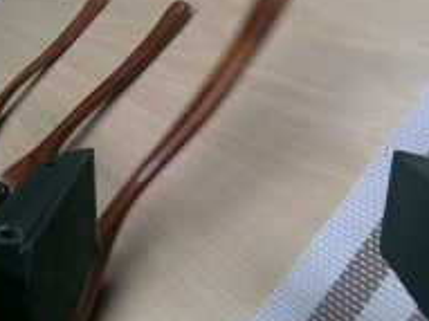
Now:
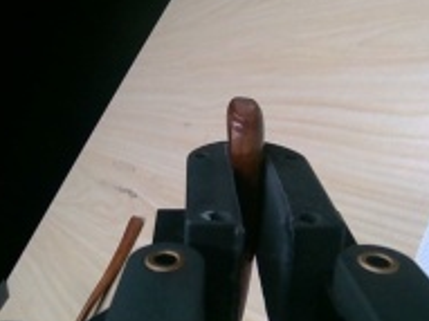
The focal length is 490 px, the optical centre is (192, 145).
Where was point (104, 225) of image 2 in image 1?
[54, 10]
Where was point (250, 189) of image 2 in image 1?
moved
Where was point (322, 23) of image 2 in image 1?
out of view
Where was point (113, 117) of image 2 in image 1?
out of view
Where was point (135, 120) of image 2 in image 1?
out of view
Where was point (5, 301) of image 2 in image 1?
out of view
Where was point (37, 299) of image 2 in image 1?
out of view
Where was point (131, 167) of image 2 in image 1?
out of view
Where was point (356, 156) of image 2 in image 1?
out of view
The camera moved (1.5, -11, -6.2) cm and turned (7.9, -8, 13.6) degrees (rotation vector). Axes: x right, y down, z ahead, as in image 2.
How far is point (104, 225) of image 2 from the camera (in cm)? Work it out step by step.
Match in image 1: (54, 10)
Lens distortion: small
Corrected for the turn = (54, 10) rotated by (-7.9, 8, -13.6) degrees = (109, 109)
Parallax in y = 109 - 225 = -116 px
Pixels from centre = 109 - 145 = -36 px
Depth = (focal length * move down - pixels from centre * move ahead) / parallax = (490 * (-11) - (-36) * (-6.2)) / (-116) = (-5390 - 223.2) / (-116) = -5613.2 / (-116) = 48.4 cm
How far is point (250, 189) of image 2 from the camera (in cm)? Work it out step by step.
Match in image 1: it moved, so can't triangulate
Depth by eye: about 9.8 cm
